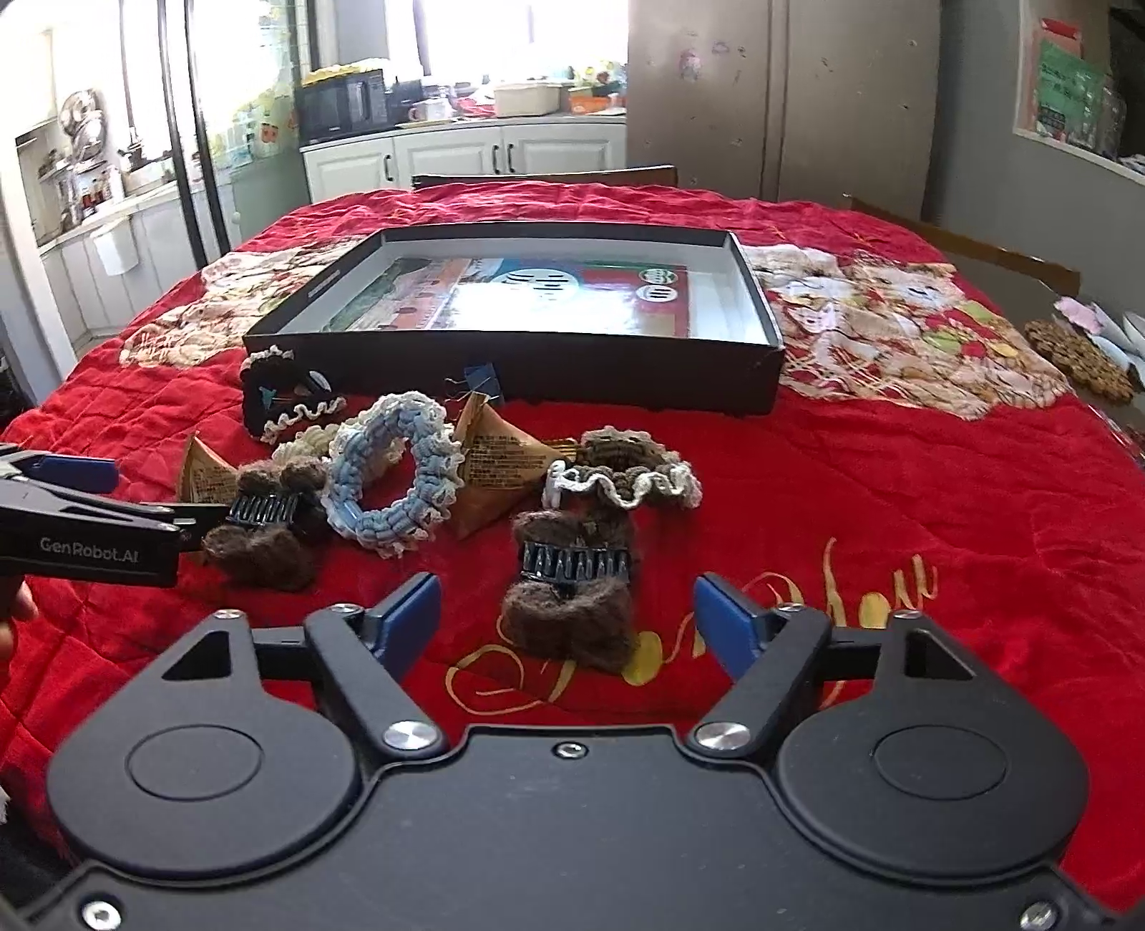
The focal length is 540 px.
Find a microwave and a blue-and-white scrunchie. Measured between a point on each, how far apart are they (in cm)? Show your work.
Microwave: pixel (348, 104), depth ≈ 165.9 cm
Blue-and-white scrunchie: pixel (415, 418), depth ≈ 20.1 cm
Offset across the image ≈ 159.0 cm
Depth offset = 165.9 − 20.1 = 145.8 cm
Total distance = √(offset across the image² + depth offset²) = √(159.0² + 145.8²) = 215.7 cm
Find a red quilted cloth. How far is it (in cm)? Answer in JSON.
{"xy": [1007, 521], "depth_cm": 20.2}
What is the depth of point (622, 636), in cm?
16.2
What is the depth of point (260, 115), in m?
1.634
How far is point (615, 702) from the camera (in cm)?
15.4
